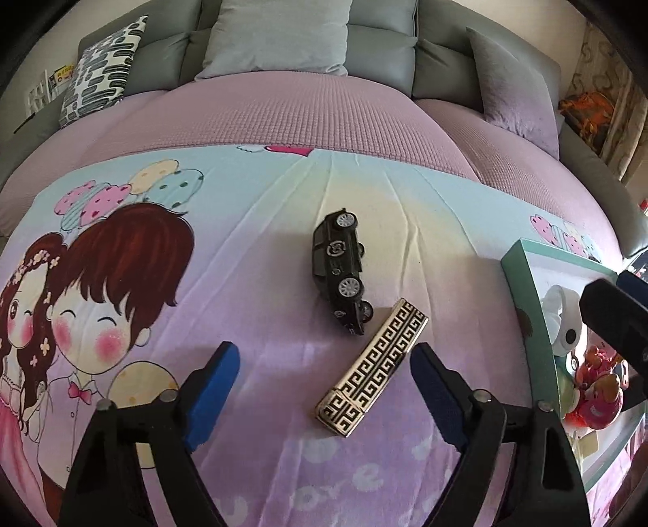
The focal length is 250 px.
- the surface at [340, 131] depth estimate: 29.1 centimeters
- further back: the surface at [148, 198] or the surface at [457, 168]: the surface at [457, 168]
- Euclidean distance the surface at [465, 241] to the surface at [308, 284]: 14.1 centimeters
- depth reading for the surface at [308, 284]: 14.9 centimeters
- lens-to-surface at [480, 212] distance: 21.6 centimeters
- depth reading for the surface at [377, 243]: 17.3 centimeters
